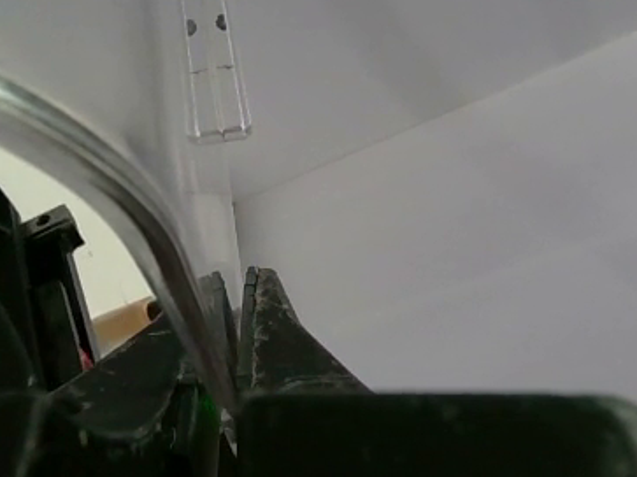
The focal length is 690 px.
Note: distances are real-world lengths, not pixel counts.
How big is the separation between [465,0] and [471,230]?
313 millimetres

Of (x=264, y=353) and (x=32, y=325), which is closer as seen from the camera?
(x=264, y=353)

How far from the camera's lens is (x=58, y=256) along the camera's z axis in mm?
258

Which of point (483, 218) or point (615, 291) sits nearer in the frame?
point (615, 291)

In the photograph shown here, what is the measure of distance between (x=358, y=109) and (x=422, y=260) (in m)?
0.23

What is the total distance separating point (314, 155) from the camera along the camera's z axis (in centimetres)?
103.8

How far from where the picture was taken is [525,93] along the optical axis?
96.2 centimetres

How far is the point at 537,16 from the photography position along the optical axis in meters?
0.84

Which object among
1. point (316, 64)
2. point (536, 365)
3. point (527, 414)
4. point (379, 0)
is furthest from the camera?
point (536, 365)

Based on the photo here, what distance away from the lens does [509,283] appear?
91.6 centimetres

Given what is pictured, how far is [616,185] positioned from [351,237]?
0.36m

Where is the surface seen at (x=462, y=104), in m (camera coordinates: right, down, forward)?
(0.204, -0.192, 0.994)

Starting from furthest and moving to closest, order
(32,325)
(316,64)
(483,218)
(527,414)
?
(483,218) → (316,64) → (32,325) → (527,414)

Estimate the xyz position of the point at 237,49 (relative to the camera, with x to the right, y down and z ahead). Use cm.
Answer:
(-9.0, -21.1, 75.5)

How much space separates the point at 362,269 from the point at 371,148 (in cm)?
18.5

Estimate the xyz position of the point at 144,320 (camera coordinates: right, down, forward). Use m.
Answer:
(-0.166, 0.078, 0.651)

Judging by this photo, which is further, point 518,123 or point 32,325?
point 518,123

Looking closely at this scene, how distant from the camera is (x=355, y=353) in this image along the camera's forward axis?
38.62 inches

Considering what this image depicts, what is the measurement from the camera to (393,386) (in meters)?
0.95

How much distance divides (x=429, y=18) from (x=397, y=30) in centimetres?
3.8

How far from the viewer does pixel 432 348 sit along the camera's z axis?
93.7 centimetres

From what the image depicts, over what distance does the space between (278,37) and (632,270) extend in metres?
0.51

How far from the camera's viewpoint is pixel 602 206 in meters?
0.89
